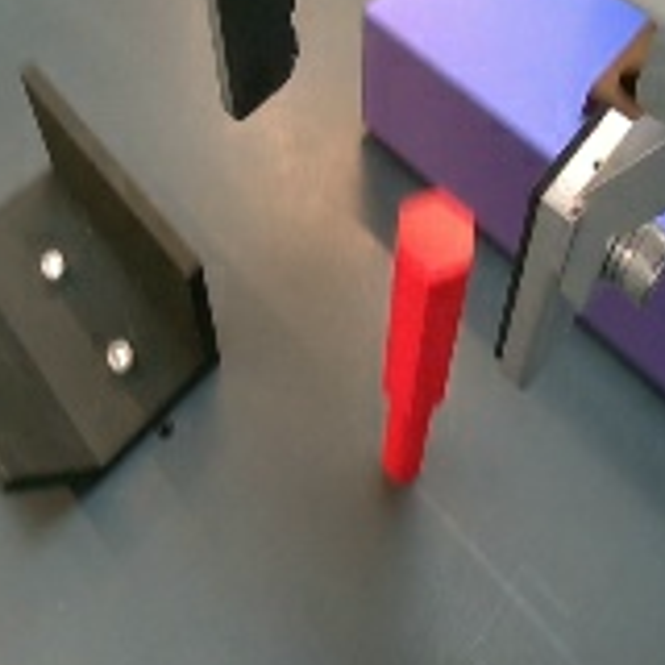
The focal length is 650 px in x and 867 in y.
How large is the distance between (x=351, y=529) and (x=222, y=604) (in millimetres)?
50

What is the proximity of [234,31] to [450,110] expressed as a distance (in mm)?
134

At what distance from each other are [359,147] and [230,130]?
0.066 meters

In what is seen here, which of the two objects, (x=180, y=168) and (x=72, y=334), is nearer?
(x=72, y=334)

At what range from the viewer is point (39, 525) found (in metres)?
0.241

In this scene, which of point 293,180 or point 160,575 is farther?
point 293,180

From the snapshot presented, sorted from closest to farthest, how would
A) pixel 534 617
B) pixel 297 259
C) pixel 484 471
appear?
1. pixel 534 617
2. pixel 484 471
3. pixel 297 259

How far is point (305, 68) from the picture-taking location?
0.351 meters

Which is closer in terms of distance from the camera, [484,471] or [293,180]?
[484,471]

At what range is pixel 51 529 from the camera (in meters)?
0.240

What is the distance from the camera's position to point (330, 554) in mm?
235

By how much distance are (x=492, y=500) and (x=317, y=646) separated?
76mm

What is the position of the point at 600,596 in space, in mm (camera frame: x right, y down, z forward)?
(95, 70, 226)

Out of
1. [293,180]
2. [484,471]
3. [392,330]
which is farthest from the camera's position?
[293,180]

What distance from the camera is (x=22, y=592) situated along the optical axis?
23.0 cm

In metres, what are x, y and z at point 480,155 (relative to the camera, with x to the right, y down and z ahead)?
(0.063, -0.057, 0.275)

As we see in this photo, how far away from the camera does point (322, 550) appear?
0.235 metres

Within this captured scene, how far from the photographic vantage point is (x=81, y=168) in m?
0.271

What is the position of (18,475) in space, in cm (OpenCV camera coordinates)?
(-10.2, 3.5, 21.2)

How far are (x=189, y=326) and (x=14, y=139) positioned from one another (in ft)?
0.481

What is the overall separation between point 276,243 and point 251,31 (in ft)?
0.434

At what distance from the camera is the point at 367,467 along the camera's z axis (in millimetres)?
249

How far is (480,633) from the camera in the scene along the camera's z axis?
0.728 feet
